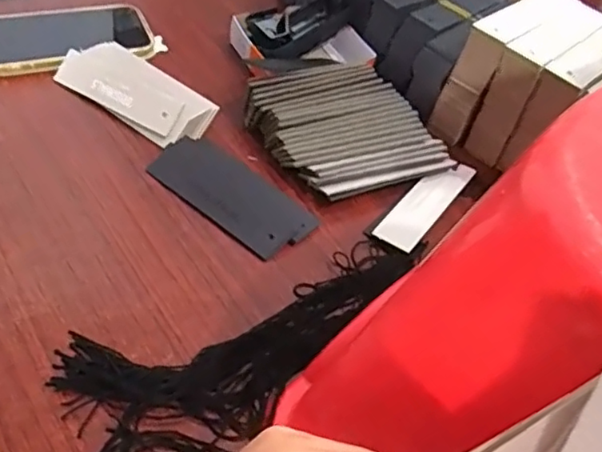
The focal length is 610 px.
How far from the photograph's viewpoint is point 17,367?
0.353 meters

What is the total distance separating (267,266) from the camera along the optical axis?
0.439 meters

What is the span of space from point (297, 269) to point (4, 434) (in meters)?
0.219

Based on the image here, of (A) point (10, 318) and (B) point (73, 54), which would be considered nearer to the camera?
(A) point (10, 318)

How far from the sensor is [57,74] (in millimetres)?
528

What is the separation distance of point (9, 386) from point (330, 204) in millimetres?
271

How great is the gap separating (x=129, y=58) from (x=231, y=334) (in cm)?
28.6

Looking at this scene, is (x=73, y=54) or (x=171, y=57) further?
(x=171, y=57)

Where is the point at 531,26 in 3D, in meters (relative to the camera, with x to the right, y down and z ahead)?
(0.184, -0.161, 0.516)

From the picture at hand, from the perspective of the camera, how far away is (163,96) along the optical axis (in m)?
0.508

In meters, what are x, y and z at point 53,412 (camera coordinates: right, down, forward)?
(-0.143, 0.108, 0.337)

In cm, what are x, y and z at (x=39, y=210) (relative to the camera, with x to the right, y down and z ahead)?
(-19.5, -1.2, 43.8)

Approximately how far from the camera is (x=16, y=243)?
16.35 inches

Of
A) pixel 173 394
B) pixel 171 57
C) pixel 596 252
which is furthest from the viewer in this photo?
pixel 171 57

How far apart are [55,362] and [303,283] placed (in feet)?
0.572

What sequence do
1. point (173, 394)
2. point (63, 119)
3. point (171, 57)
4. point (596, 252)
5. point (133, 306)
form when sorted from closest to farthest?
point (596, 252) → point (173, 394) → point (133, 306) → point (63, 119) → point (171, 57)

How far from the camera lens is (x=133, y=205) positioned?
44.8 centimetres

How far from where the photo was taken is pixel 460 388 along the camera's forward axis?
232 millimetres

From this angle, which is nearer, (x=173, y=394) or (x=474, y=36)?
(x=173, y=394)

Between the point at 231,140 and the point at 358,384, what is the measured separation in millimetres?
286

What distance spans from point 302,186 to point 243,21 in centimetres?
20.0

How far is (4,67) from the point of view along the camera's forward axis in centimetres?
52.5

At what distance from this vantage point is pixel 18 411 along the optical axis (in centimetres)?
33.4
